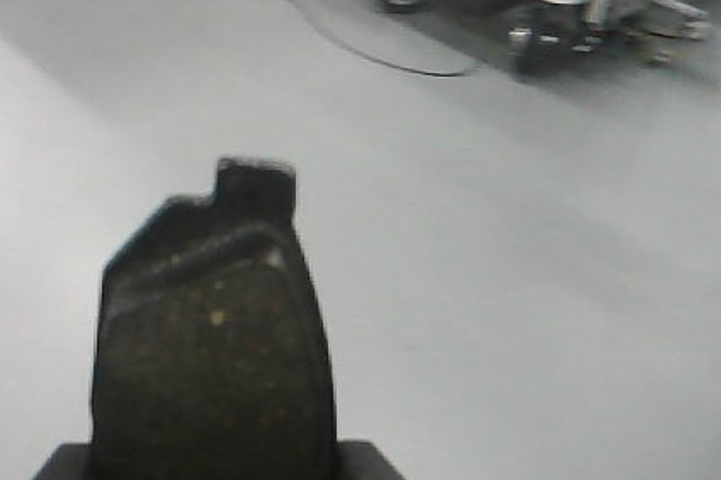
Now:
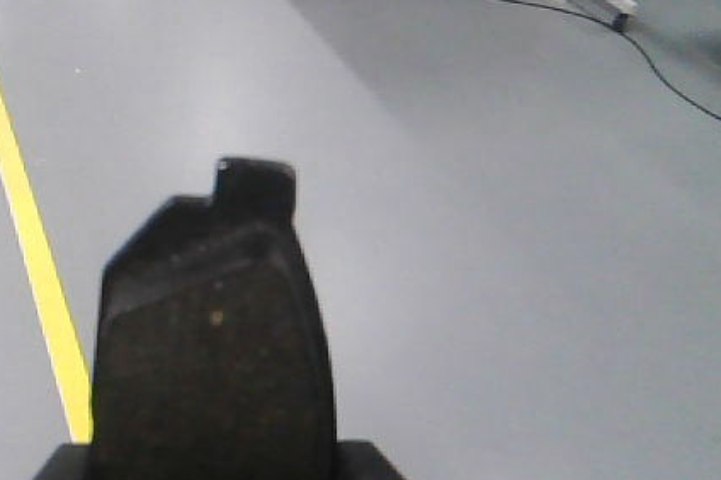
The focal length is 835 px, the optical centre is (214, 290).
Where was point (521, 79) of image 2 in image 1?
[200, 52]
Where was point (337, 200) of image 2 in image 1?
[42, 200]
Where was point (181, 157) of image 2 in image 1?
out of view
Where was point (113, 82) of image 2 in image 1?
out of view
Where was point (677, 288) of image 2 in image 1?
[359, 219]
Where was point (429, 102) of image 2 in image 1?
[118, 88]
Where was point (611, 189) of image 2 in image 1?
[292, 141]
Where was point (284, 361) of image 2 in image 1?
moved
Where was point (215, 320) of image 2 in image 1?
moved
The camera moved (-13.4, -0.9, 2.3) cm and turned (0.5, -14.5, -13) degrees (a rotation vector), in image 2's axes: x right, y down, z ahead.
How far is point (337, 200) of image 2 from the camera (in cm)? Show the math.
In image 1: (42, 200)
Lens distortion: small
Corrected for the turn = (42, 200) rotated by (-0.5, 14.5, 13) degrees = (277, 197)
Shift in x = 277 - 337 = -60 px
Pixels from centre = 277 - 214 = 63 px
Depth = (focal length * move right - pixels from centre * move ahead) / shift = (835 * (-13.4) - 63 * 2.3) / (-60) = (-11189 - 144.9) / (-60) = -11333.9 / (-60) = 188.9 cm
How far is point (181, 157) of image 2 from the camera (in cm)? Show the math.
In image 1: out of view, so can't triangulate
Depth: about 201.5 cm
